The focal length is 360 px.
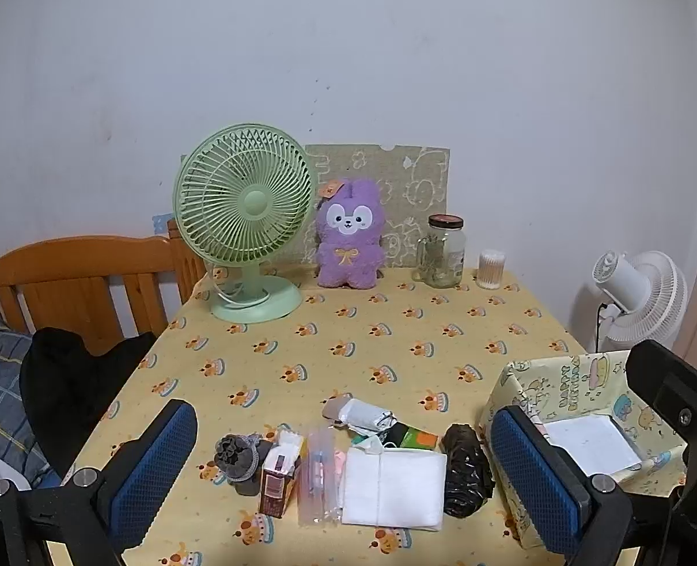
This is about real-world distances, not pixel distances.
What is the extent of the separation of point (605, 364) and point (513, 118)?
614 millimetres

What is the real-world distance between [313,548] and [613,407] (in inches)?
14.76

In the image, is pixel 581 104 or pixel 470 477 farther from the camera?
pixel 581 104

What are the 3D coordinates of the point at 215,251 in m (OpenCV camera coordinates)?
(-0.195, -0.047, 0.495)

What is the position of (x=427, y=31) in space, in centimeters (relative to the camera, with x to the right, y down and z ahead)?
(17.2, -54.6, 61.5)

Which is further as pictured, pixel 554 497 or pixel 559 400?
pixel 559 400

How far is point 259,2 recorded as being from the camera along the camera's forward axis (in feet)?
1.866

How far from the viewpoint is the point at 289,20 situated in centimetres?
59.4

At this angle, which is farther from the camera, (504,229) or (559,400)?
(504,229)

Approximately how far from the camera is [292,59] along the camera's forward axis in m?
0.632

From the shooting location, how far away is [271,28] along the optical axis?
59.9 cm

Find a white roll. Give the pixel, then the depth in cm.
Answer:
(364, 414), 33.6 cm

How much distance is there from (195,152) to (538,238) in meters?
0.789

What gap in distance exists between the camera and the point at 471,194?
30.10 inches

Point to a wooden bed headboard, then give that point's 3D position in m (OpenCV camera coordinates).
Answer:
[85, 285], at (-0.705, -0.004, 0.764)

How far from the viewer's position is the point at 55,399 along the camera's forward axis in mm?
567

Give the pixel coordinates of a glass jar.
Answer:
[442, 250]

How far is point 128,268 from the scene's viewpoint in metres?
0.756

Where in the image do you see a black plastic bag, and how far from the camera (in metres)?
[466, 472], 0.271 metres

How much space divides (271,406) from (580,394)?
1.188 feet

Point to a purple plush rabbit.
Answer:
(350, 239)

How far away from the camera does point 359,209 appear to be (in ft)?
2.292

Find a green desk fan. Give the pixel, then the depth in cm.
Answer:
[246, 221], 48.0 cm
